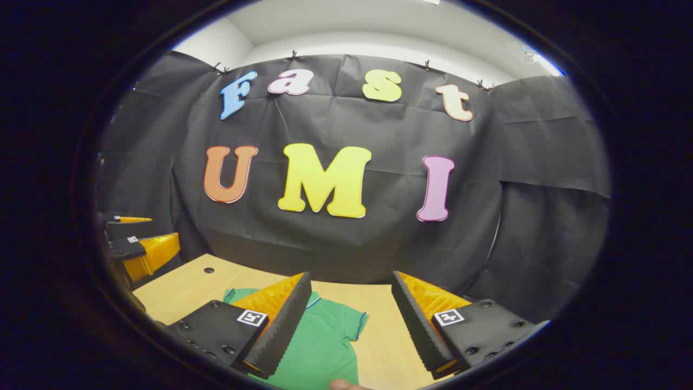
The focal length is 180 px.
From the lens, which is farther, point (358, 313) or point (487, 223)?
point (487, 223)

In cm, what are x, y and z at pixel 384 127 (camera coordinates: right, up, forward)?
(16.5, 36.6, 69.5)

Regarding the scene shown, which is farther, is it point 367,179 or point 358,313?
point 367,179

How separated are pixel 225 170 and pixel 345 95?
70.5cm

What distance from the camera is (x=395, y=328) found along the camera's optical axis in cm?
40.4

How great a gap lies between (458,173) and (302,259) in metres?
0.81

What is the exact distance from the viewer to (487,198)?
0.64m

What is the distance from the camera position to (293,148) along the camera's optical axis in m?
0.69

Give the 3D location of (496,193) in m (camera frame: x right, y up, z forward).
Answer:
(0.740, 0.039, 0.624)

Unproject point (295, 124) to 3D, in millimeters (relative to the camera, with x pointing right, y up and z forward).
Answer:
(-232, 390, 689)

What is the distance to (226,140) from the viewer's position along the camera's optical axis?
2.168ft

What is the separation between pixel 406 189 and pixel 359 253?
0.35m

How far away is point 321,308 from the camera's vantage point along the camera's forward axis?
1.667ft

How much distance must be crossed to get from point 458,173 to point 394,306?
27.48 inches

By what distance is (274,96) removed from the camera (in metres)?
0.69

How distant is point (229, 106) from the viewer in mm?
664

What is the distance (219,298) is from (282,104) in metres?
0.99

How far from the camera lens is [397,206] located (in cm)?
66.9

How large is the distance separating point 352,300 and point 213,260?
71.5cm

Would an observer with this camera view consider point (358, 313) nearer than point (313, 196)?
Yes

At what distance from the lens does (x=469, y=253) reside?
656 mm
